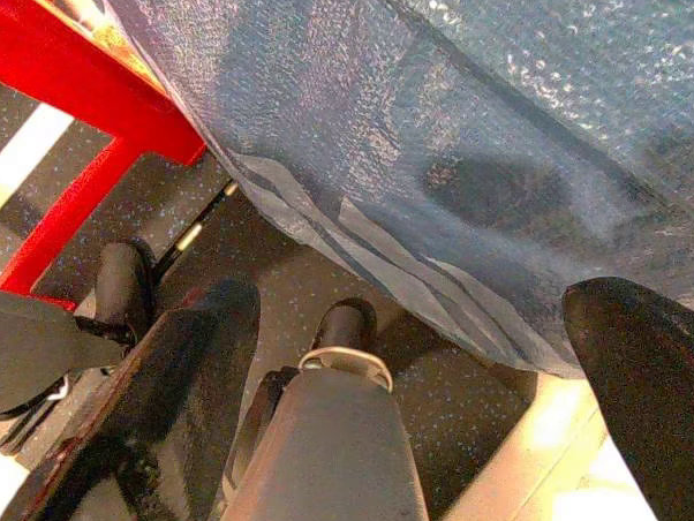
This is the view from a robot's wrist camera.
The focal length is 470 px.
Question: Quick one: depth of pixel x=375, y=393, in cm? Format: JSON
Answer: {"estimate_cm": 24.2}

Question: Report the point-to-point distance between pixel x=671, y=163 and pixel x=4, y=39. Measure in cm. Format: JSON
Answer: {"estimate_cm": 39.6}

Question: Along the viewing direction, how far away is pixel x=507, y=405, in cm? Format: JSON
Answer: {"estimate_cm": 61.5}

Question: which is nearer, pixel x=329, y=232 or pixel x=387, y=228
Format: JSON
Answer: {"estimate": "pixel x=387, y=228"}

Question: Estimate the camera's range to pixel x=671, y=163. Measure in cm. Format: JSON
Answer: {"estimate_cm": 10.0}

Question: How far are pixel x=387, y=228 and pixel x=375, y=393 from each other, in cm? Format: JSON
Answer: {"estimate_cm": 8.6}

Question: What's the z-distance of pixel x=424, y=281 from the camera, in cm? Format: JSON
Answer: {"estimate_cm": 29.7}

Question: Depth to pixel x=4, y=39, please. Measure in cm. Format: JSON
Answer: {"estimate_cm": 31.7}

